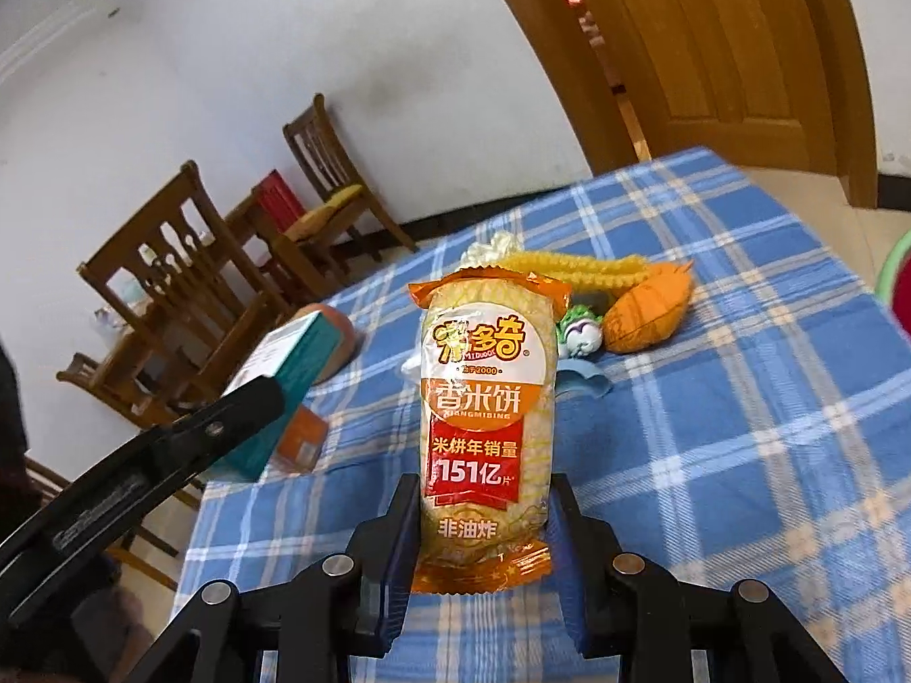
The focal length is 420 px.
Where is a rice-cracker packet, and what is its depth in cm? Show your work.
Location: (487, 427)
Endpoints: (420, 429), (553, 428)
Span in pixels = √((553 - 420)² + (429 - 428)²) = 133 px
True span ≈ 3.6 cm
Depth = focal length · true span / span in pixels = 420 · 3.6 / 133 = 11.4 cm
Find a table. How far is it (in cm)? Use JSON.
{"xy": [766, 455], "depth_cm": 14.5}
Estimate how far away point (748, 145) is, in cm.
110.3
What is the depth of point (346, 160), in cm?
156.9
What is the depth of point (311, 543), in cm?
23.6
